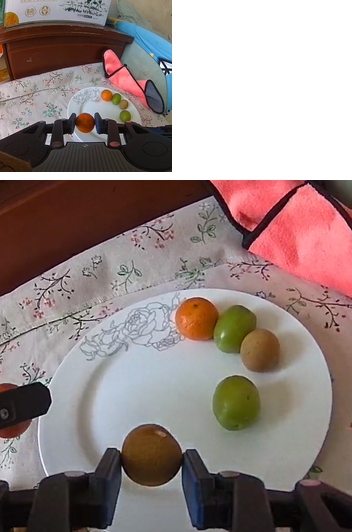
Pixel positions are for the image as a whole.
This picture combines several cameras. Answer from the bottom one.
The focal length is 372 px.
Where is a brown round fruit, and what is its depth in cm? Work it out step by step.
Location: (152, 455)
Edge pixels: (152, 424), (152, 486)
Span in pixels = 486 - 424 = 62 px
Real span: about 2.5 cm
Depth = focal length * real span / span in pixels = 372 * 2.5 / 62 = 15.0 cm
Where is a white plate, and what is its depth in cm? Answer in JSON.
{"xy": [314, 354], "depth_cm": 23.3}
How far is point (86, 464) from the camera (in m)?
0.240
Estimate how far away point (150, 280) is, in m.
0.353
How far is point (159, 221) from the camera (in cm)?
33.8
